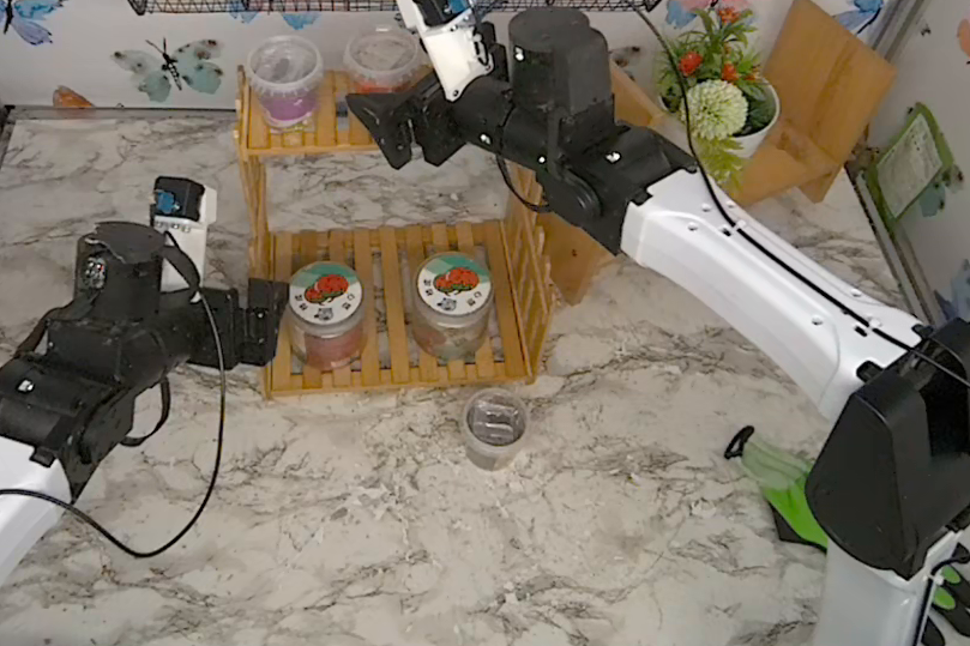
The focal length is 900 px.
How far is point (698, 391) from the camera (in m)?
0.973
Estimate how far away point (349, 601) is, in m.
0.838
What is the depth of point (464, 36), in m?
0.697
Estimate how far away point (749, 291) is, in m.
0.543
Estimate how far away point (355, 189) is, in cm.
115.4
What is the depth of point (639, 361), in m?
1.000
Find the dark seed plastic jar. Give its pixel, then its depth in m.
(495, 421), 0.888 m
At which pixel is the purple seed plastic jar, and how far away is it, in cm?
(285, 71), 79.9 cm
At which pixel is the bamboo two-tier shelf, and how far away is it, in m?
(447, 303), 0.918 m
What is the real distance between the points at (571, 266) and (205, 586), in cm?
49.7
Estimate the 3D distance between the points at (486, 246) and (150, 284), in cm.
55.2
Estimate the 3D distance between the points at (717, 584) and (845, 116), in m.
0.543
